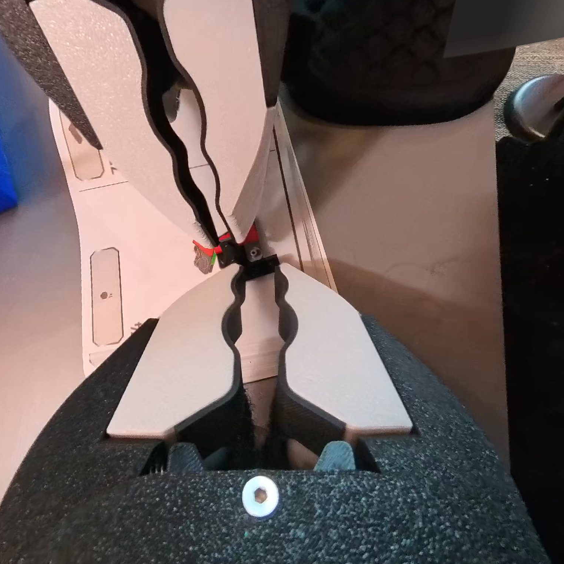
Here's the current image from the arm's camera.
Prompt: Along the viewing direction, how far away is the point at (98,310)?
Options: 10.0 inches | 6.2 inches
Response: 6.2 inches

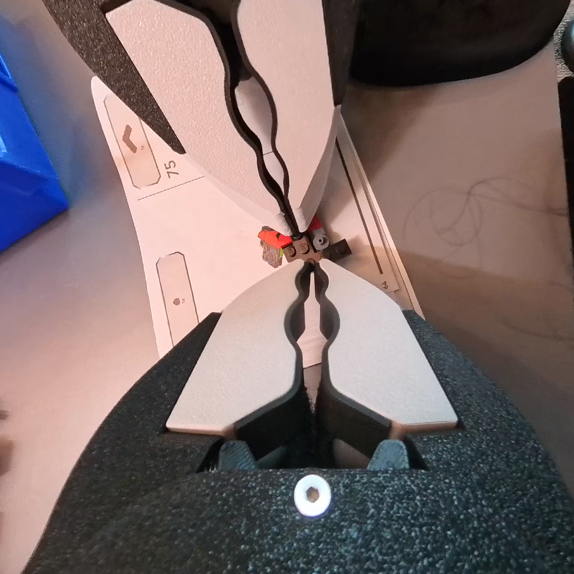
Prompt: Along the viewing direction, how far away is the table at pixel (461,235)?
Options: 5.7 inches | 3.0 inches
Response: 5.7 inches

